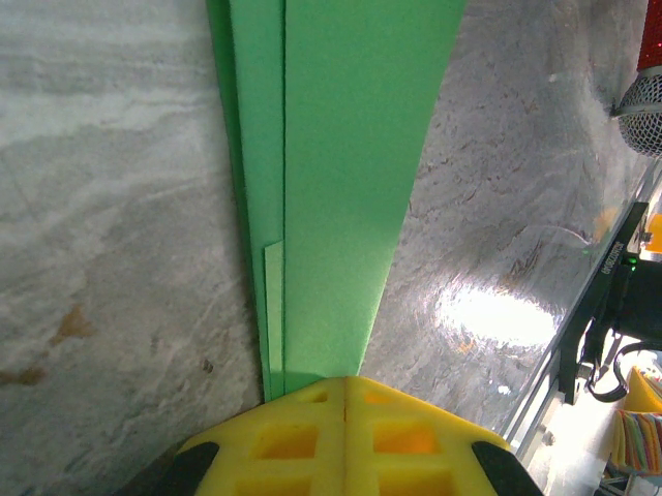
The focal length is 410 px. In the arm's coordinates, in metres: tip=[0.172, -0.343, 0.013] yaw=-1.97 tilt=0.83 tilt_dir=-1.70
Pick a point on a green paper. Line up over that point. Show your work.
Green paper: pixel (366, 61)
Where the gripper would land: (332, 395)
Gap right in the picture: about 0.002 m
Gap up in the picture: about 0.072 m
Picture right, in the arm's axes = (cos(yaw), sin(yaw)) = (cos(-1.97), sin(-1.97)) = (-0.389, -0.921)
Picture up, in the arm's axes = (-sin(yaw), cos(yaw)) = (0.921, -0.389)
Move = gap right * picture right + gap up * picture up = 0.002 * (-0.389, -0.921) + 0.072 * (0.921, -0.389) = (0.066, -0.030) m
New position = tip + move = (0.172, -0.343) + (0.066, -0.030) = (0.238, -0.373) m
Length of the move = sqrt(0.066^2 + (-0.030)^2) = 0.072 m
Lined up before the move (within 0.02 m)? 0.072 >= 0.02, so no
